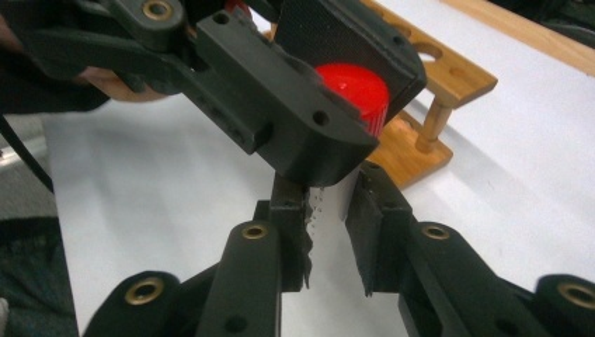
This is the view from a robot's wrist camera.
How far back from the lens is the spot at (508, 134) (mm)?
275 millimeters.

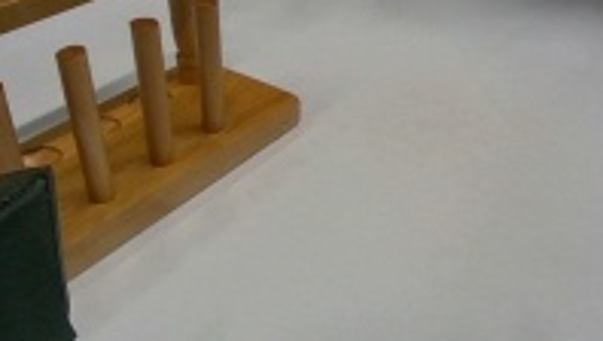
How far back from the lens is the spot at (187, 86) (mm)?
312 millimeters.

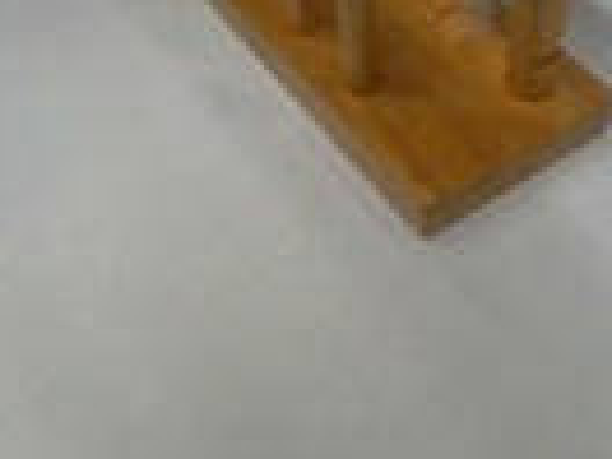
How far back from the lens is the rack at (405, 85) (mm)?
284 millimeters.

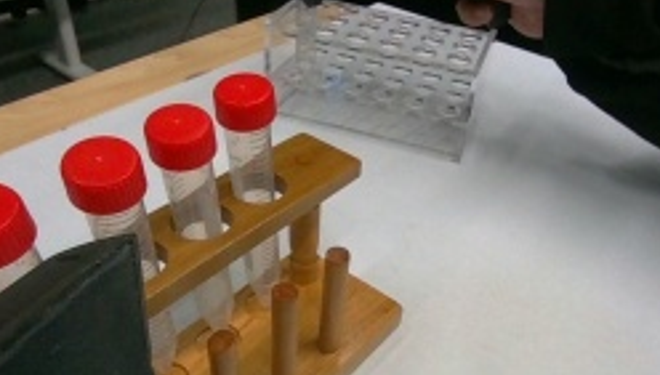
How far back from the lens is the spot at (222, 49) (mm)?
607 millimeters.

